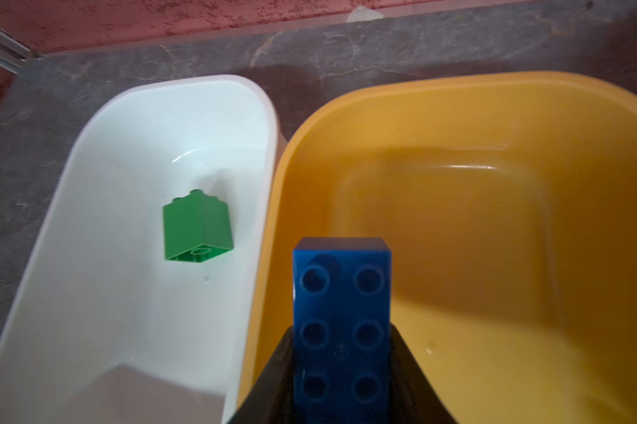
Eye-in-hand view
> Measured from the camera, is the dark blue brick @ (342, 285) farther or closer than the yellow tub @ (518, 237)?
Closer.
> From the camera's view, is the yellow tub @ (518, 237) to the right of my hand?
Yes.
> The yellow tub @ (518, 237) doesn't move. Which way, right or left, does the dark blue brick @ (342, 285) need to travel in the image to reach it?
Right.
